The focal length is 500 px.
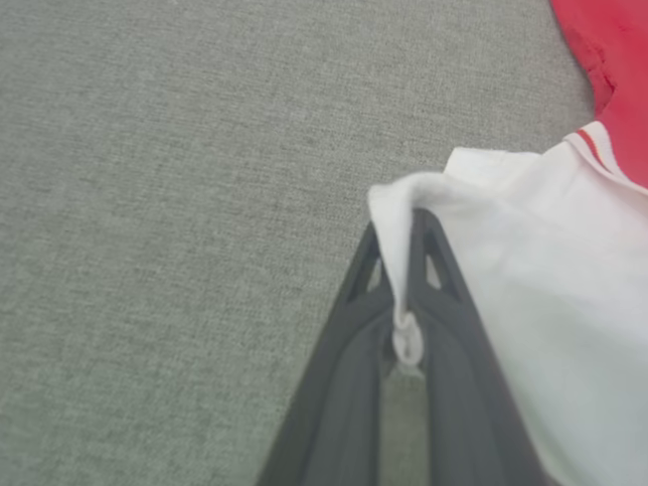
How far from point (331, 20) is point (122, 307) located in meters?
0.158

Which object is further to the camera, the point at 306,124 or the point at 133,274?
the point at 306,124

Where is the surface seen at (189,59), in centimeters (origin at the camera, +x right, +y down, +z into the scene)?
(-5.6, -7.7, 21.4)

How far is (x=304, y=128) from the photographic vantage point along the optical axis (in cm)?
19.3

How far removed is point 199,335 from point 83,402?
1.30 inches

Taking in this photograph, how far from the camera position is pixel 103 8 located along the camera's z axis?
0.770ft

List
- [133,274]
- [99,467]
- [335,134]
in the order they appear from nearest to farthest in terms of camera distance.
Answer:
[99,467] → [133,274] → [335,134]

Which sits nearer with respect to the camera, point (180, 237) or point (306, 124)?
point (180, 237)

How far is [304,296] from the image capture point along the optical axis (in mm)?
160

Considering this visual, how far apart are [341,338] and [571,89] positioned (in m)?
0.197

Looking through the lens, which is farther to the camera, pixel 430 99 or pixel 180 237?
pixel 430 99

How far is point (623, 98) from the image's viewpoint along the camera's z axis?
0.638 ft

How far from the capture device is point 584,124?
0.199m

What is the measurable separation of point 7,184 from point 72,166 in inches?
0.79

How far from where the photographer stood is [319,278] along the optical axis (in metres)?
0.162

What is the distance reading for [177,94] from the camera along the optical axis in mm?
202

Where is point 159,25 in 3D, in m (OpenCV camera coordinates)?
(-0.073, -0.097, 0.227)

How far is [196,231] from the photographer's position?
0.560 ft

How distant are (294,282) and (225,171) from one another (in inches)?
1.95

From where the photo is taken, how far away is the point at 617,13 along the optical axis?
241 millimetres

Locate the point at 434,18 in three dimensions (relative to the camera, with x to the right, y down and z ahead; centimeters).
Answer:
(5.5, -11.6, 23.8)

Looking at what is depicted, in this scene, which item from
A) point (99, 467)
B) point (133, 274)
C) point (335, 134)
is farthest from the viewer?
point (335, 134)

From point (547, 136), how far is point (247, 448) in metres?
0.160
